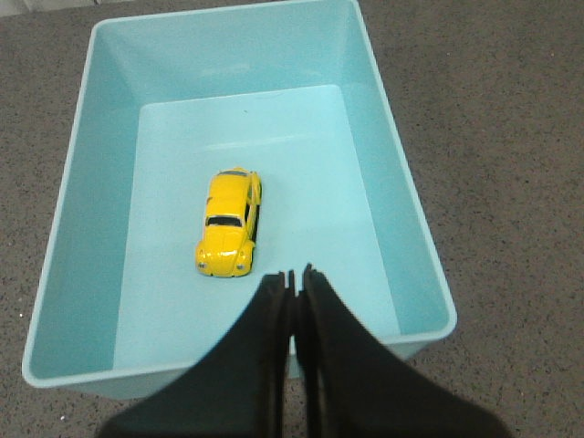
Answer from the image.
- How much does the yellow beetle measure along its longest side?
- 9.5 centimetres
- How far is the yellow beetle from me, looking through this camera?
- 35.7 centimetres
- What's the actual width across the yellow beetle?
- 4.5 centimetres
